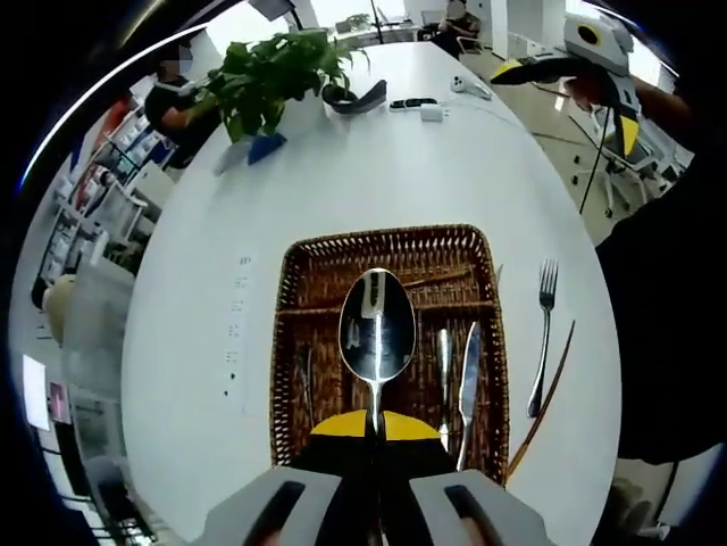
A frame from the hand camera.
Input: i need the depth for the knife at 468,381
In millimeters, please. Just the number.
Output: 246
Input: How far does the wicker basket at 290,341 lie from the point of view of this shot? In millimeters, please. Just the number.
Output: 289
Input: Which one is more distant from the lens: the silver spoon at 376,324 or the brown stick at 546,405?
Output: brown stick
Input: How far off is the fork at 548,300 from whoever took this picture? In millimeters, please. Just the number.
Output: 262
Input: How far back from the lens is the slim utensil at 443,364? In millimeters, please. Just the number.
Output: 257
